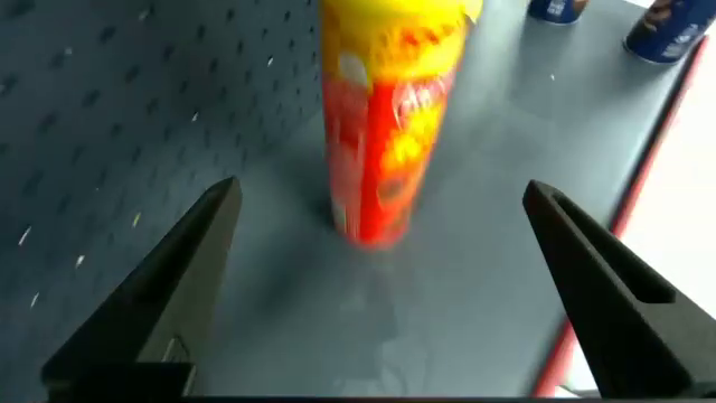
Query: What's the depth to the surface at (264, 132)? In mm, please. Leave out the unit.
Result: 338
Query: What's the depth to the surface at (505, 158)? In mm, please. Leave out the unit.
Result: 354
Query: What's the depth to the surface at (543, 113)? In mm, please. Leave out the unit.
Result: 386
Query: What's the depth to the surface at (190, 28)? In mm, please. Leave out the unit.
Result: 232
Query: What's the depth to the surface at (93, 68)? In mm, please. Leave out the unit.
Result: 199
